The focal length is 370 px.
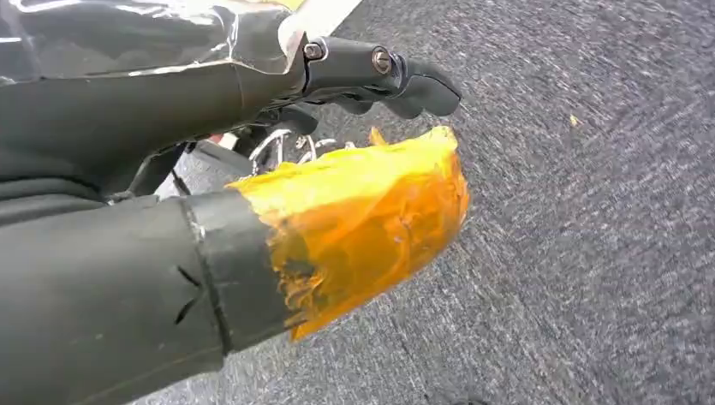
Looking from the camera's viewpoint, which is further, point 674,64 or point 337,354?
point 337,354

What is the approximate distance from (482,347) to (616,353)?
0.563ft

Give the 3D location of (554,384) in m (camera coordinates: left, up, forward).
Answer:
(-0.261, -0.242, 0.476)

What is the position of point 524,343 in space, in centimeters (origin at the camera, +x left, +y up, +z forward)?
(-23.8, -20.2, 51.4)

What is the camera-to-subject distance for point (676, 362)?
0.409m

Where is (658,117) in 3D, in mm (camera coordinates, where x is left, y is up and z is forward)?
(-407, 115, 484)

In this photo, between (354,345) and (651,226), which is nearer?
(651,226)

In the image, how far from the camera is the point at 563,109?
0.570 meters

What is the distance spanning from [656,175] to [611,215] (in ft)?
0.239

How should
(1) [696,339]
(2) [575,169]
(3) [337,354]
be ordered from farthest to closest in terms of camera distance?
(3) [337,354]
(2) [575,169]
(1) [696,339]

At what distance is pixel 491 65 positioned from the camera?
68.0 cm

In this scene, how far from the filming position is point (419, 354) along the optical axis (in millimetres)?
610

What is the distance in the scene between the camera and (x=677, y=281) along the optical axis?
1.392ft

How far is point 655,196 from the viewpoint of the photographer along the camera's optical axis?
1.512ft

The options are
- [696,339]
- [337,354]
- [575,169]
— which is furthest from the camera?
[337,354]

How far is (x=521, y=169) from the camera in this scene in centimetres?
59.1

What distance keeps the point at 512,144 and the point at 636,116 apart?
0.172 m

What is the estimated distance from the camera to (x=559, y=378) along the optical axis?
47.4 centimetres

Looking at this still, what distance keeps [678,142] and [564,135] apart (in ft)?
0.453

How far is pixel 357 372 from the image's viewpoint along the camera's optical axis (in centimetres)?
67.8

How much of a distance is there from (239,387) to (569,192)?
0.839 metres

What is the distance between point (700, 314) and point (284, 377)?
0.722 meters

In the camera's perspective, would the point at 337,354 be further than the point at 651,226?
Yes
